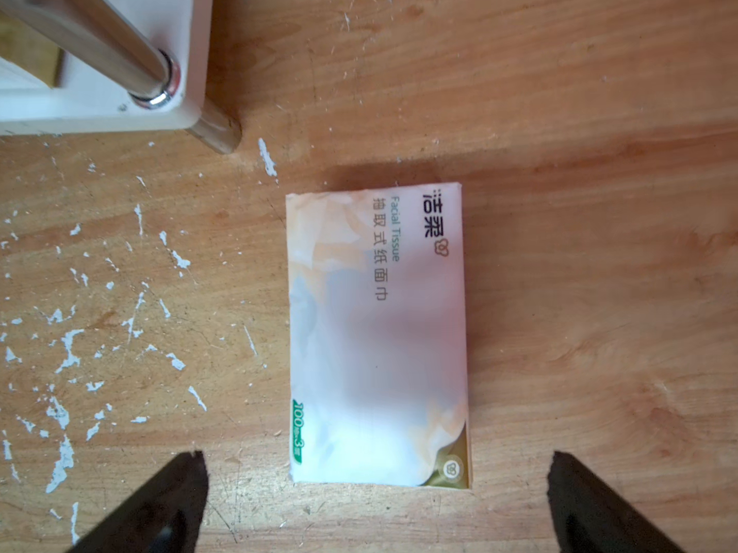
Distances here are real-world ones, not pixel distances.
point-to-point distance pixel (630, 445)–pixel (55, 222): 41 cm
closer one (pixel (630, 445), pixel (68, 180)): Pixel (630, 445)
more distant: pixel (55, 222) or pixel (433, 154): Pixel (55, 222)
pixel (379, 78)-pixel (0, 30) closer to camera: Pixel (0, 30)
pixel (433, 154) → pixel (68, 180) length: 28 cm
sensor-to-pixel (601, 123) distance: 21 cm
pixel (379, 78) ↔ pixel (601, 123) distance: 14 cm
